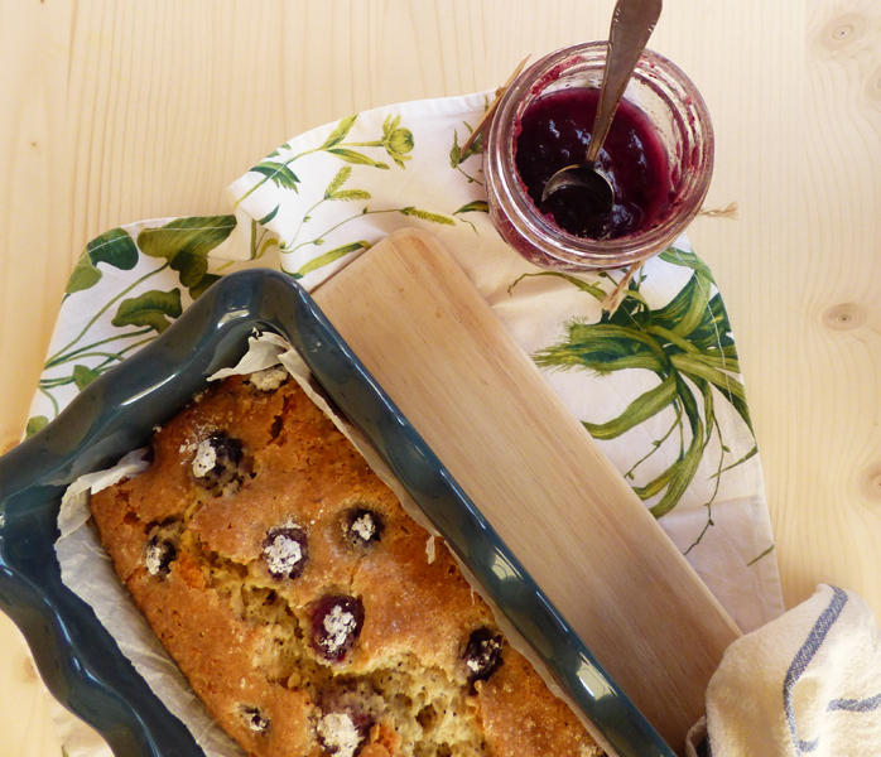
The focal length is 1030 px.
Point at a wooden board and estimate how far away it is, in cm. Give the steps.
Location: (534, 472)
Edges: (364, 256), (701, 714)
Apparent size = √((701 - 364)² + (714 - 256)²) = 569 px
Actual size ≈ 20.7 cm
Distance from the camera = focal length × actual size / apparent size = 1030 × 20.7 / 569 = 37.5 cm
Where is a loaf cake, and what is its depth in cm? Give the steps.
Location: (314, 593)
Edges: (152, 457), (587, 756)
Apparent size = √((587 - 152)² + (756 - 457)²) = 528 px
Actual size ≈ 17.7 cm
Distance from the camera = focal length × actual size / apparent size = 1030 × 17.7 / 528 = 34.5 cm
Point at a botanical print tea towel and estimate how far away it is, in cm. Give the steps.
Location: (553, 316)
Edges: (114, 230), (750, 427)
Apparent size = √((750 - 114)² + (427 - 230)²) = 666 px
Actual size ≈ 25.0 cm
Distance from the camera = focal length × actual size / apparent size = 1030 × 25.0 / 666 = 38.7 cm
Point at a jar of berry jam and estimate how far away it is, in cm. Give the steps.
Location: (627, 158)
Edges: (489, 201), (708, 120)
Apparent size = √((708 - 489)² + (201 - 120)²) = 233 px
Actual size ≈ 8.0 cm
Distance from the camera = focal length × actual size / apparent size = 1030 × 8.0 / 233 = 35.4 cm
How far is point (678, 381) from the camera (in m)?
0.389
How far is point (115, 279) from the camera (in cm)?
38.4
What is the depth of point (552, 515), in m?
0.374
